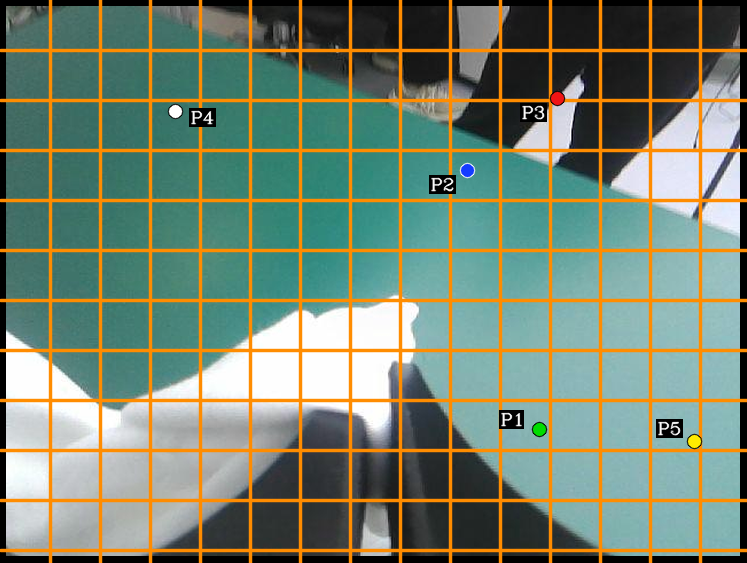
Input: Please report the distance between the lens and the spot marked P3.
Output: Approximately 118.0 cm.
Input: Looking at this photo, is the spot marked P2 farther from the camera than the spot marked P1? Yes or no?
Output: yes
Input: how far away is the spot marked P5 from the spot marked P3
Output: ~82.4 cm
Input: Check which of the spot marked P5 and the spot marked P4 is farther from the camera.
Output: The spot marked P4 is farther.
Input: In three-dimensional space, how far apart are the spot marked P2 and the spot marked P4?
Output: Straight line: 39.5 cm.
